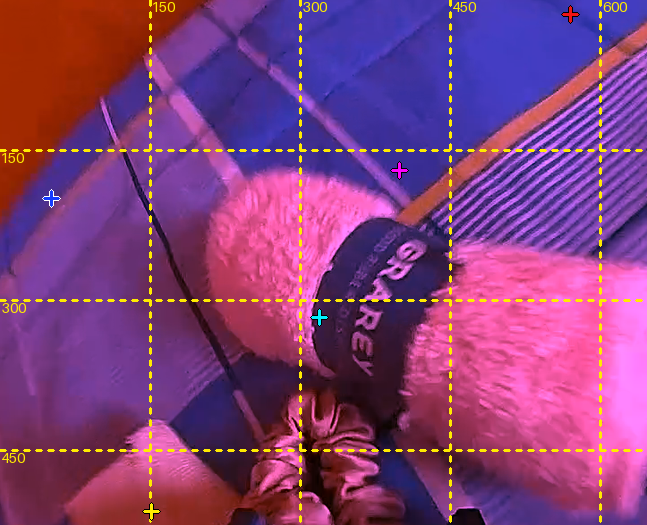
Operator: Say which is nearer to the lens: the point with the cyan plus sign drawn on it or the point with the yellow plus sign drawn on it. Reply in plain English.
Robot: Looks like the point with the cyan plus sign drawn on it.
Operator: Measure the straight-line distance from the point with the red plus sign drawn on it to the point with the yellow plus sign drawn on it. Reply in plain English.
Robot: About 22.3 cm, straight-line.
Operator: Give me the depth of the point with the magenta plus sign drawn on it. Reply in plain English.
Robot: It's about 18.0 cm away.
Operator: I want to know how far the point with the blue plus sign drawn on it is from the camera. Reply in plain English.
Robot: Depth: 30.1 cm.
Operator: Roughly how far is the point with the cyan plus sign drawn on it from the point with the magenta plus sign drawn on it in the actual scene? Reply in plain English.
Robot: 7.6 cm or so.
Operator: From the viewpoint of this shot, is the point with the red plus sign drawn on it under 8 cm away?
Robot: No
